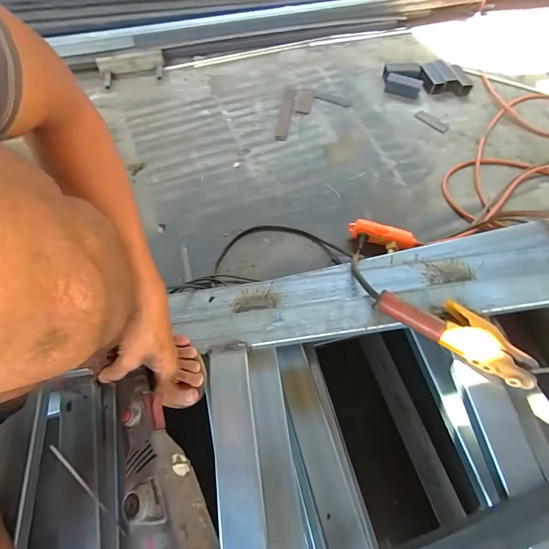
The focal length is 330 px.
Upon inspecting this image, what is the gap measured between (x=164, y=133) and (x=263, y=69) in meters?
0.53

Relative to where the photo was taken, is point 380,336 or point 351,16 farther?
point 351,16

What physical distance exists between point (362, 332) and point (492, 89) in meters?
1.32

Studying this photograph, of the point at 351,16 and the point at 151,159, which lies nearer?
the point at 151,159

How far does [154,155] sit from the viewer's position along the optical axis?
3.864 feet

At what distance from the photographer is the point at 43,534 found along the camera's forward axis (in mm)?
676

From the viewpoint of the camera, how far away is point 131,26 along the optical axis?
1.39 m

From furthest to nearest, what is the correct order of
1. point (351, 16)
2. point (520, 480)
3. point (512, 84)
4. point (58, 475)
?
point (351, 16) > point (512, 84) > point (58, 475) > point (520, 480)

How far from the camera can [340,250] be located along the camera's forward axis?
0.97 m

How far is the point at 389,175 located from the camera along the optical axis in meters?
1.12

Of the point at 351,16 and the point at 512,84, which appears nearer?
the point at 512,84

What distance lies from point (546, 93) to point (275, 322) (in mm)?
1537

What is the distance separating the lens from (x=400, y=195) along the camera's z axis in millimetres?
1072

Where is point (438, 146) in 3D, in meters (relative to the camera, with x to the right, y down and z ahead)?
(0.578, -0.452, 1.173)

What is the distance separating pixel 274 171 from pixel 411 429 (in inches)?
33.25

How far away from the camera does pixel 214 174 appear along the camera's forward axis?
1130 millimetres

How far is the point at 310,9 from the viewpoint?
1491mm

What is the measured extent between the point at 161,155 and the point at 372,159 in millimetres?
738

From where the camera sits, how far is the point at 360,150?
1171mm

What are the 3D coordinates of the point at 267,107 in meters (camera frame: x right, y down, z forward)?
(-0.028, -0.642, 1.277)

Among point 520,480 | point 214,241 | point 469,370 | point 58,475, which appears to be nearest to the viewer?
point 520,480

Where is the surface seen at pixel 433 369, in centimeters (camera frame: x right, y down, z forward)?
(27.4, 16.4, 57.3)

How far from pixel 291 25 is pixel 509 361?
160.7 centimetres
